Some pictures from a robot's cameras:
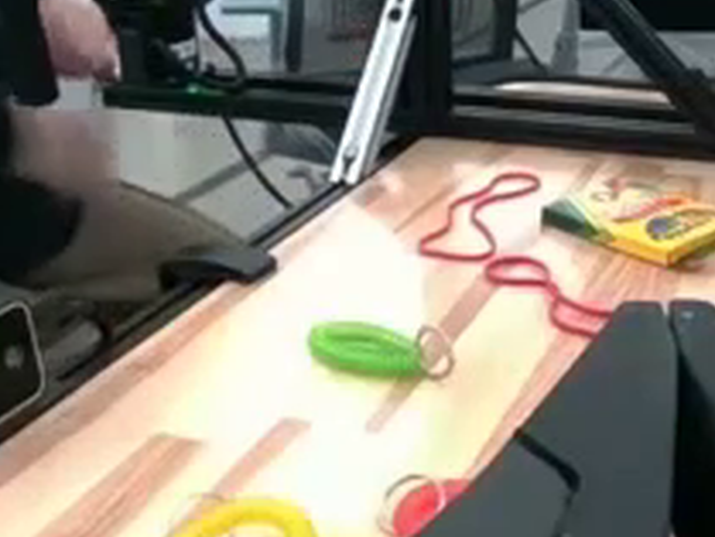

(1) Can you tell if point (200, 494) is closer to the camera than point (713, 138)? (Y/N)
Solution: Y.
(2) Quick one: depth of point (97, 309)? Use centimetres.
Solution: 57.5 centimeters.
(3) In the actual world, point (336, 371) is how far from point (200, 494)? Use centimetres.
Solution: 9.8 centimeters.
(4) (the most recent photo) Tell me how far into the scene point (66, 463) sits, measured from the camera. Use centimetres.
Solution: 47.0 centimeters.
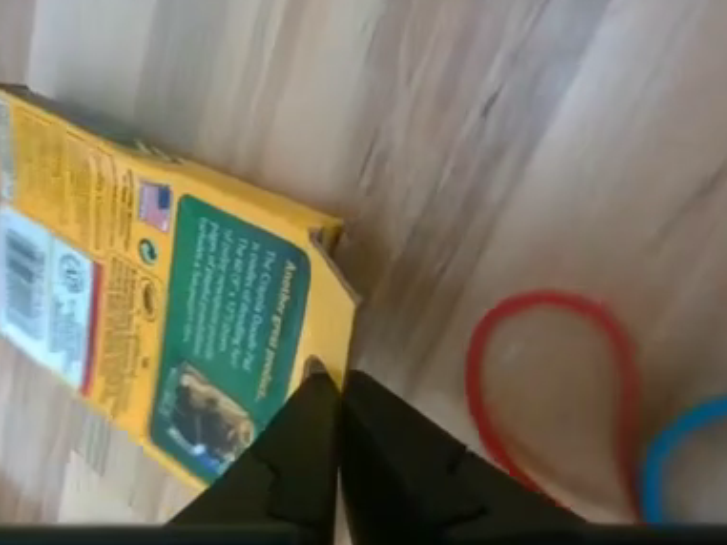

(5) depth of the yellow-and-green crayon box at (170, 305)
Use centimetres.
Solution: 12.9 centimeters.
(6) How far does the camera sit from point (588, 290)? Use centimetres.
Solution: 9.9 centimeters.
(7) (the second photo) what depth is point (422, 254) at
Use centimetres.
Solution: 11.1 centimeters.
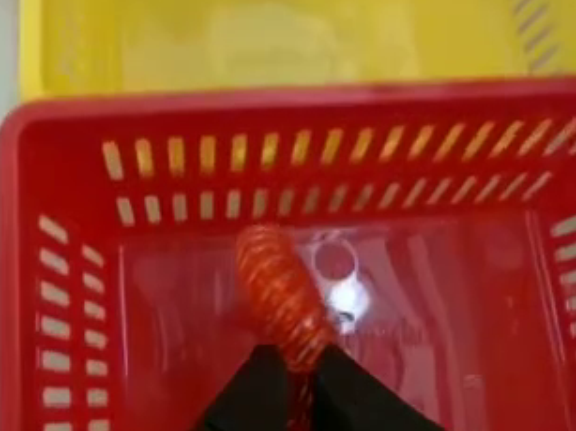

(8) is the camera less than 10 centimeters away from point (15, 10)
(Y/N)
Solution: N.
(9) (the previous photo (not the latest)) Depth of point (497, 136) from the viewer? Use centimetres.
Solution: 10.2 centimeters.
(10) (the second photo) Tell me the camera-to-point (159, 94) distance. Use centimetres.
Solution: 13.6 centimeters.
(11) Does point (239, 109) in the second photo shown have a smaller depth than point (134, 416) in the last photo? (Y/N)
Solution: Y.
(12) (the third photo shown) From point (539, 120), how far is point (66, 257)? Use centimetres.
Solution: 10.9 centimeters.
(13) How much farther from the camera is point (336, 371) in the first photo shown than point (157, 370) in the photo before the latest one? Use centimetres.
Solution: 38.3 centimeters.
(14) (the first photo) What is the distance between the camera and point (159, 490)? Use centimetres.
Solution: 44.7 centimeters.
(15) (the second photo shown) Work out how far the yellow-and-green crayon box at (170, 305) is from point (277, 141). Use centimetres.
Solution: 4.1 centimeters.
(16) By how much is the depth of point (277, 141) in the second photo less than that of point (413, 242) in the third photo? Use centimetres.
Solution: 5.7 centimeters.
